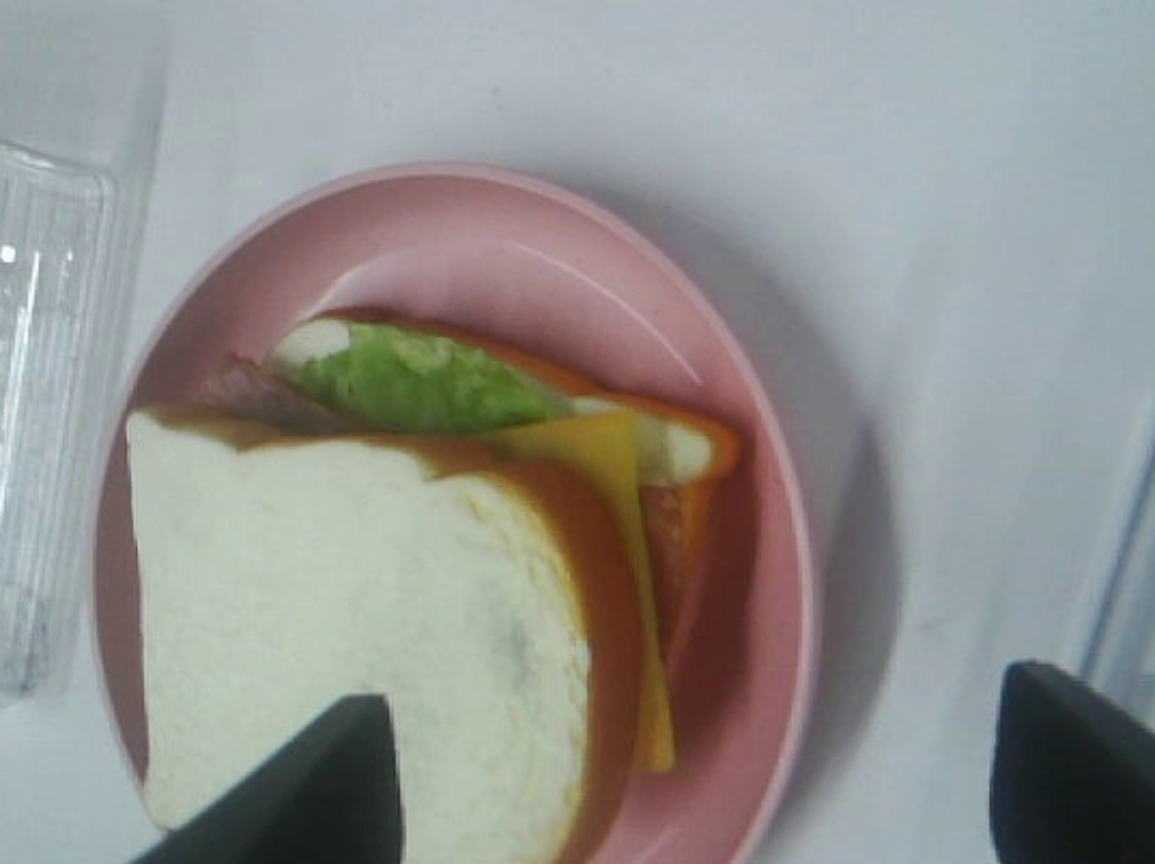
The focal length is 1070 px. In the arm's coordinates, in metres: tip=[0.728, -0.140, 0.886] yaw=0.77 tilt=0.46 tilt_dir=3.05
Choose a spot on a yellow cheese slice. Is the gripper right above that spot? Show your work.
Yellow cheese slice: at (596, 445)
Going straight down, the gripper lands at: (828, 616)
Error right in the picture ≈ -0.050 m
Error up in the picture ≈ 0.036 m
Picture right, in the arm's axes = (cos(yaw), sin(yaw)) = (cos(0.77), sin(0.77)) = (0.718, 0.696)
Picture up, in the arm's axes = (-sin(yaw), cos(yaw)) = (-0.696, 0.718)
Move = error right × picture right + error up × picture up = -0.050 × (0.718, 0.696) + 0.036 × (-0.696, 0.718) = (-0.061, -0.009) m
Target = tip + move = (0.728, -0.140) + (-0.061, -0.009) = (0.667, -0.149) m
Distance to move = √((-0.061)² + (-0.009)²) = 0.062 m
Lined up (within 0.02 m)? 0.062 ≥ 0.02, so no
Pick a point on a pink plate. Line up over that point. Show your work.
Pink plate: at (495, 252)
Going straight down, the gripper lands at: (828, 616)
Error right in the picture ≈ -0.087 m
Error up in the picture ≈ 0.084 m
Picture right, in the arm's axes = (cos(yaw), sin(yaw)) = (cos(0.77), sin(0.77)) = (0.718, 0.696)
Picture up, in the arm's axes = (-sin(yaw), cos(yaw)) = (-0.696, 0.718)
Move = error right × picture right + error up × picture up = -0.087 × (0.718, 0.696) + 0.084 × (-0.696, 0.718) = (-0.121, 0.000) m
Target = tip + move = (0.728, -0.140) + (-0.121, 0.000) = (0.607, -0.140) m
Distance to move = √((-0.121)² + 0.000²) = 0.121 m
Lined up to begin with (within 0.02 m)? 0.121 ≥ 0.02, so no
